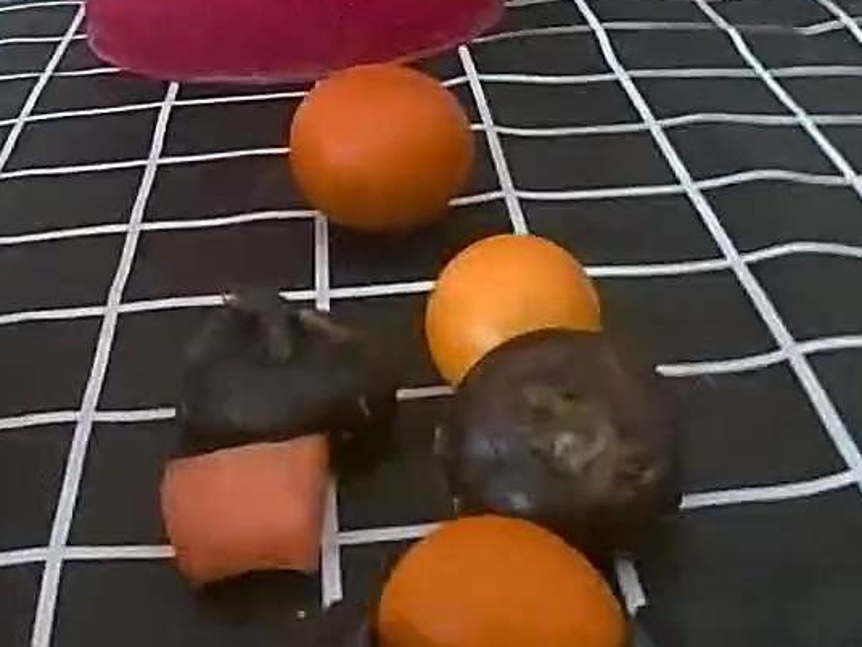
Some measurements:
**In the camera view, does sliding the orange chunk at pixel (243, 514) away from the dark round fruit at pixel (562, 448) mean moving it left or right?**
left

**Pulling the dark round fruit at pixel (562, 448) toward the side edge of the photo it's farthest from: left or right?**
left

